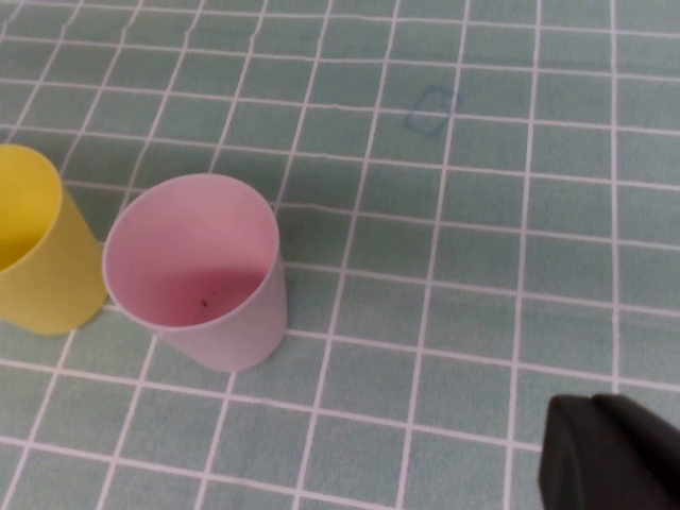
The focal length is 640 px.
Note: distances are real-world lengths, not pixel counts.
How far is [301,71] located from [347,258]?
164 millimetres

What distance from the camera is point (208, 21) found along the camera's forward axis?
0.50m

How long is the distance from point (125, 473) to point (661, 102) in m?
0.40

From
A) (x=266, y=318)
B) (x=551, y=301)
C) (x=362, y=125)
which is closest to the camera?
(x=266, y=318)

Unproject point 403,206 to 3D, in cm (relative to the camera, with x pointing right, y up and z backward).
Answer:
(4.6, 3.6, -40.4)

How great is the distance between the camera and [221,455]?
335 mm

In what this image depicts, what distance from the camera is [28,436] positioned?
34.8 cm

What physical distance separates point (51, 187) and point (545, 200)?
0.28 meters

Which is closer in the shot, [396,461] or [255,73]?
[396,461]

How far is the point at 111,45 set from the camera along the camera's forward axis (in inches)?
19.70

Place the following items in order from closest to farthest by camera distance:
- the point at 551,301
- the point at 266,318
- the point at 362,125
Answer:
the point at 266,318 < the point at 551,301 < the point at 362,125

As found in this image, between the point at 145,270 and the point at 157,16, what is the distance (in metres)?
0.29

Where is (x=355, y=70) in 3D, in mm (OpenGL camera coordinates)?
(18, 141, -467)

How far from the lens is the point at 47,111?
47.2 cm

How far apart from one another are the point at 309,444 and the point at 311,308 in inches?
3.07

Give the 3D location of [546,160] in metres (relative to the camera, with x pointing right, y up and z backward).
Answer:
(0.138, 0.066, -0.413)

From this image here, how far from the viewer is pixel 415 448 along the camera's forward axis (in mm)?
329

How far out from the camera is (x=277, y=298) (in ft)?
1.03

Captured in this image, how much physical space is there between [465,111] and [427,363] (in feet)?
0.61

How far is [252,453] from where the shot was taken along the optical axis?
1.097 ft

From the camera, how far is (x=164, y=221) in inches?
12.50

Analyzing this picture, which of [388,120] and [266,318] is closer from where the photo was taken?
[266,318]
